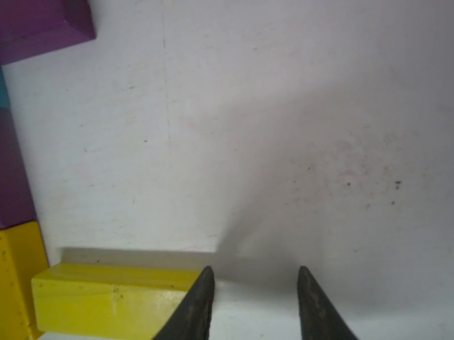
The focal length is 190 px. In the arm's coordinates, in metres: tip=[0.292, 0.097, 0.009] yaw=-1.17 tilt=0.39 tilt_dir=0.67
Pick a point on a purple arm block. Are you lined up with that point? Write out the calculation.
Purple arm block: at (23, 29)
Spot straight below the gripper: (253, 271)
Gap right in the image ≈ -0.101 m
Gap up in the image ≈ 0.109 m
Image right, in the arm's axes = (cos(yaw), sin(yaw)) = (cos(-1.17), sin(-1.17)) = (0.390, -0.921)
Image up, in the arm's axes = (-sin(yaw), cos(yaw)) = (0.921, 0.390)
Move = gap right × image right + gap up × image up = -0.101 × (0.390, -0.921) + 0.109 × (0.921, 0.390) = (0.061, 0.136) m
New position = tip + move = (0.292, 0.097) + (0.061, 0.136) = (0.353, 0.233) m
Distance to move = √(0.061² + 0.136²) = 0.149 m
Lined up (within 0.02 m)? 0.149 ≥ 0.02, so no
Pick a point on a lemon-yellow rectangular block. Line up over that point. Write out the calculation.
Lemon-yellow rectangular block: at (106, 301)
Spot straight below the gripper: (253, 271)
Gap right in the image ≈ -0.074 m
Gap up in the image ≈ -0.012 m
Image right, in the arm's axes = (cos(yaw), sin(yaw)) = (cos(-1.17), sin(-1.17)) = (0.390, -0.921)
Image up, in the arm's axes = (-sin(yaw), cos(yaw)) = (0.921, 0.390)
Move = gap right × image right + gap up × image up = -0.074 × (0.390, -0.921) + (-0.012) × (0.921, 0.390) = (-0.040, 0.063) m
New position = tip + move = (0.292, 0.097) + (-0.040, 0.063) = (0.252, 0.160) m
Distance to move = √((-0.040)² + 0.063²) = 0.075 m
Lined up before moving (within 0.02 m)? 0.075 ≥ 0.02, so no
